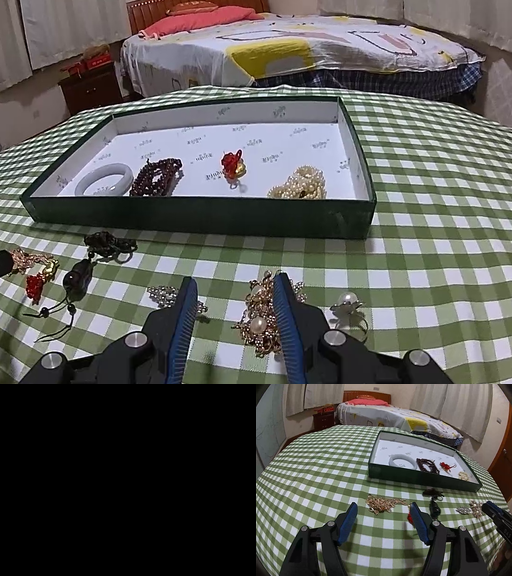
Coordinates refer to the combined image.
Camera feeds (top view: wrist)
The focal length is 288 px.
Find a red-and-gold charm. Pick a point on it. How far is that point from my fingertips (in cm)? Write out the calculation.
Where the fingertips would meet: pixel (235, 293), depth ≈ 12.9 cm
Red-and-gold charm: pixel (233, 165), depth ≈ 25.8 cm
Ahead = object depth - fingertip depth = 25.8 - 12.9 = 12.9 cm
Right of the fingertips ≈ -0.2 cm
Down from the fingertips ≈ -8.1 cm
Total distance = sqrt(ahead^2 + right^2 + down^2) = sqrt(12.9^2 + (-0.2)^2 + (-8.1)^2) = 15.2 cm
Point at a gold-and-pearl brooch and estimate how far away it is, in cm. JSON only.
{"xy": [262, 322], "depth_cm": 14.3}
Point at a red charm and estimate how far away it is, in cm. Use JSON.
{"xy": [36, 285], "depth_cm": 18.1}
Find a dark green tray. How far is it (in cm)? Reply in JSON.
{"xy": [196, 216], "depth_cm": 20.4}
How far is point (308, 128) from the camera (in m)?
0.326
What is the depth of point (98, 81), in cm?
185.1
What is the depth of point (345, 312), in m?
0.148
